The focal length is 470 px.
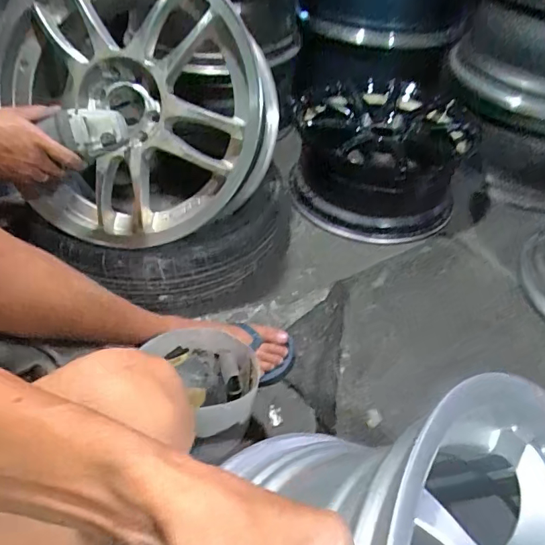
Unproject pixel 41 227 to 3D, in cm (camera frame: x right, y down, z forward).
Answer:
(-39.3, -7.6, 80.4)

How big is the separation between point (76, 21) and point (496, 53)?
0.973m

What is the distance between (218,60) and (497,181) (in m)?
0.791

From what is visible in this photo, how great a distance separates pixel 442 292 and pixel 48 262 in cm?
75.7

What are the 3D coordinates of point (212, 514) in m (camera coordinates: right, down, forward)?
(-0.024, 0.097, 0.190)

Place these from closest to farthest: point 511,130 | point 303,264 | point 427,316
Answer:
point 427,316
point 303,264
point 511,130

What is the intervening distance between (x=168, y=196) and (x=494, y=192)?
864 millimetres

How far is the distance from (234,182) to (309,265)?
0.342 metres

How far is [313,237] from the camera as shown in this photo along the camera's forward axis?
1.097 m

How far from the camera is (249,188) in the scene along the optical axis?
37.73 inches

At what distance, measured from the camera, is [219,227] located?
35.16 inches

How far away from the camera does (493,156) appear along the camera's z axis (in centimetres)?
121.5

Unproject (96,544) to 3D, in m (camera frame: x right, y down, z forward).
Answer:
(-0.107, 0.165, 0.287)

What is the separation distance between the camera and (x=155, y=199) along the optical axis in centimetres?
128.9

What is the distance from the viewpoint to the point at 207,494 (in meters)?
0.195

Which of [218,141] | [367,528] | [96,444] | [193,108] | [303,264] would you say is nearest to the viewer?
[96,444]

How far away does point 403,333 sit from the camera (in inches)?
35.63

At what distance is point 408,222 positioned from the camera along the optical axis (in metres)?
1.120

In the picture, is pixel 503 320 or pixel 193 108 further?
pixel 503 320

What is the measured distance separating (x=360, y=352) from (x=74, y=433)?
0.690 meters

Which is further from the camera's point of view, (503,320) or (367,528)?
(503,320)

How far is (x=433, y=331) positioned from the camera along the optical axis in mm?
909
